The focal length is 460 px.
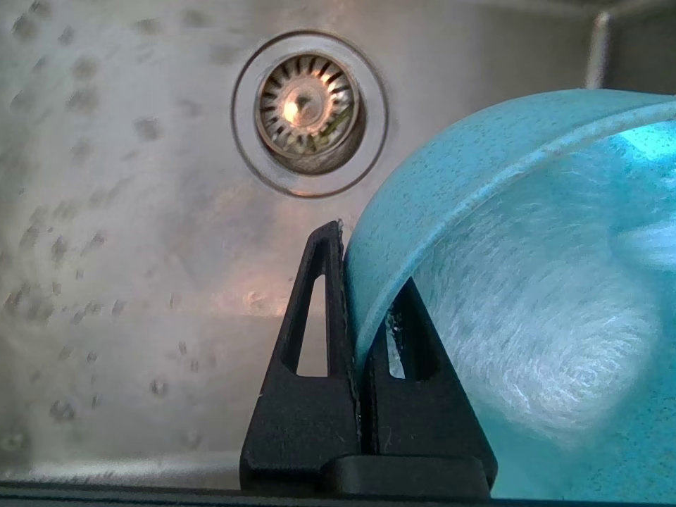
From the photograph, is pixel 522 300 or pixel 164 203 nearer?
pixel 522 300

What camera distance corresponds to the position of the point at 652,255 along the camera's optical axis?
168 mm

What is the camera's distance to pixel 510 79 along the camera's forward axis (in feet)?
1.218

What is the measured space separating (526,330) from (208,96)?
245mm

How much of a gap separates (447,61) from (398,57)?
0.040 meters

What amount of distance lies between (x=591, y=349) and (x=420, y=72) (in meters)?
0.245

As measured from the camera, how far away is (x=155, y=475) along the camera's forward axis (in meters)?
0.324

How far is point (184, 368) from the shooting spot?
1.055 ft

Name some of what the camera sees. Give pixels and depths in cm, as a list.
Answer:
- bowl (552,282): 17.7 cm

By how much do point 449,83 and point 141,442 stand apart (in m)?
0.352

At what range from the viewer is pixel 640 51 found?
35.5 centimetres

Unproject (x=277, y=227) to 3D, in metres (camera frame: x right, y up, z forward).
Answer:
(-0.044, 0.019, 0.331)

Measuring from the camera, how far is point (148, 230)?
305 millimetres

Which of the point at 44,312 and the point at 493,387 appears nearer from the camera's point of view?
the point at 493,387

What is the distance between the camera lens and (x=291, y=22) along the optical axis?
0.316 m

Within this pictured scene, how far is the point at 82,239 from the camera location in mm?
292

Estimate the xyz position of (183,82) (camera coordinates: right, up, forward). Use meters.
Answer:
(-0.103, 0.114, 0.300)
